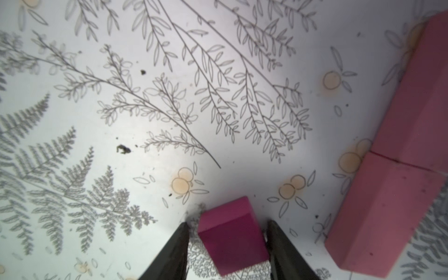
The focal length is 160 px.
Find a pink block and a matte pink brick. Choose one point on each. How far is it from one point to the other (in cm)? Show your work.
Pink block: pixel (229, 231), depth: about 8.1 cm
Matte pink brick: pixel (411, 140), depth: about 7.1 cm
Difference in the image plane: about 9.3 cm
Depth difference = 8.1 - 7.1 = 1.0 cm
Straight-line distance = sqrt(difference in the image plane^2 + depth difference^2) = sqrt(9.3^2 + 1.0^2) = 9.4 cm
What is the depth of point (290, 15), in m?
0.070
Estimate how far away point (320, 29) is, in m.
0.072
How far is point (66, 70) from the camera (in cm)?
7.7
